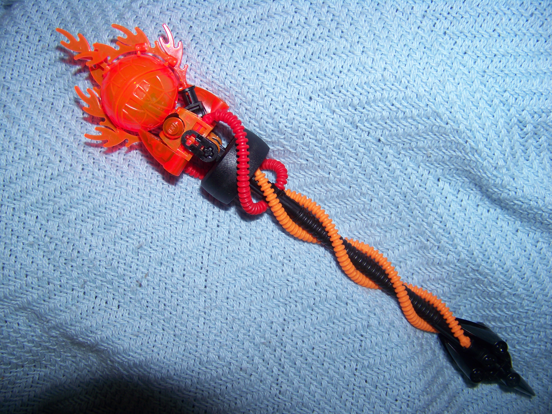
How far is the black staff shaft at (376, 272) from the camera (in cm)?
24.3
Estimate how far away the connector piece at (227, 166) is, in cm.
23.4
